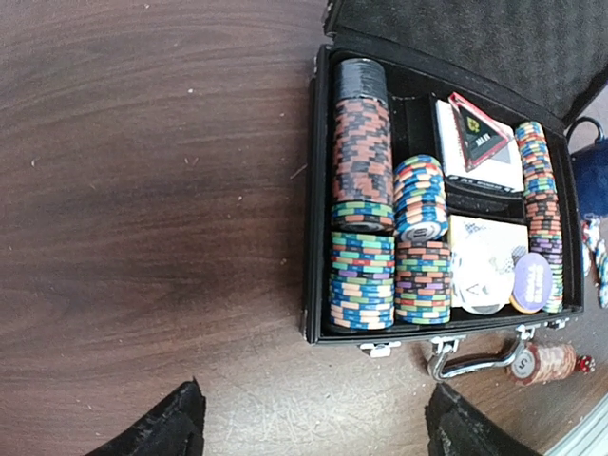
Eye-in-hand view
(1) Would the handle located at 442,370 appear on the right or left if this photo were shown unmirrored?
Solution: Right.
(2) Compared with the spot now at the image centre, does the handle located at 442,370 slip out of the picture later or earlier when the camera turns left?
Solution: Earlier.
